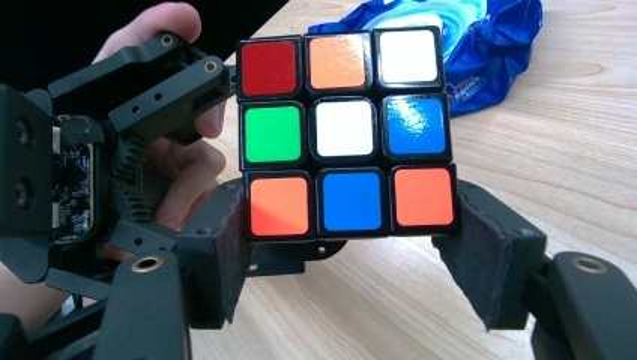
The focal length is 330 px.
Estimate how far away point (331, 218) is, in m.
0.080
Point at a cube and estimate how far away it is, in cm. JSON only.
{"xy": [346, 135], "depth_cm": 8.4}
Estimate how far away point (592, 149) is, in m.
0.187
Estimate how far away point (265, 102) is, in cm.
8.5
